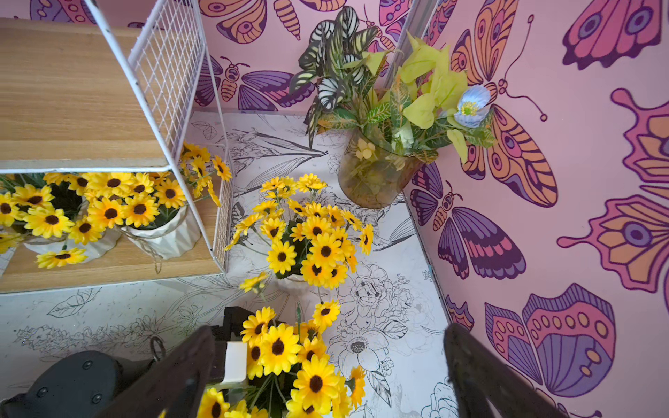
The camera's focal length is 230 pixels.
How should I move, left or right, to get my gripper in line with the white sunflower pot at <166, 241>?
Should be left.

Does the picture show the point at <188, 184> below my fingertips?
No.

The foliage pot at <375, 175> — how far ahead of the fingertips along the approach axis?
13.5 inches.

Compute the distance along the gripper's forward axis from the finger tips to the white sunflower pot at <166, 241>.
Around 8.5 inches forward.

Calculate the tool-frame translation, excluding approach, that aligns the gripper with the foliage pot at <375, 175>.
The alignment correction needed for the foliage pot at <375, 175> in the tool frame is 3.2 inches to the right and 2.3 inches down.

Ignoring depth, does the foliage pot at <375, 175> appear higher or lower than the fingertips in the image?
In the image, the foliage pot at <375, 175> appears higher than the fingertips.

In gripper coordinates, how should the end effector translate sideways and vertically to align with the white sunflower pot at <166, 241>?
Move 9.3 inches to the left and 4.2 inches down.

